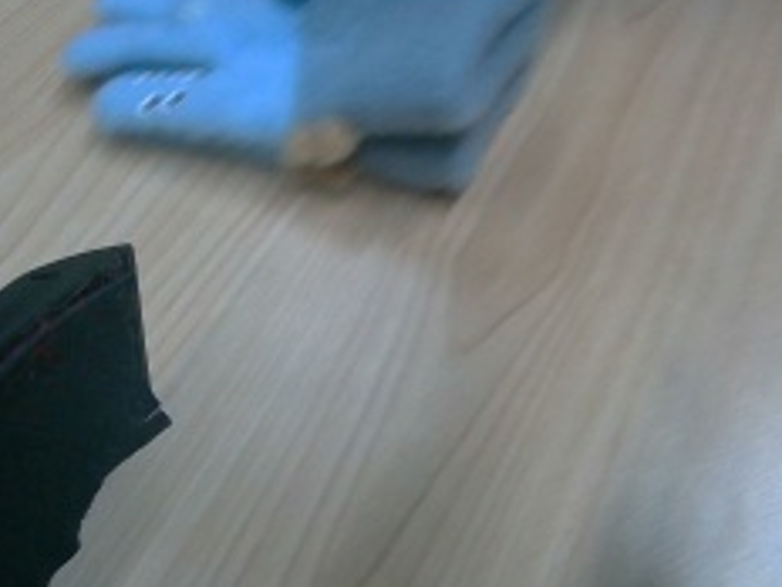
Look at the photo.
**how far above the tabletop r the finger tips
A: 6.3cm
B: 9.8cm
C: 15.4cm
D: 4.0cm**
D

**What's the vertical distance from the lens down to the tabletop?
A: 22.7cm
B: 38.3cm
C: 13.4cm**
C

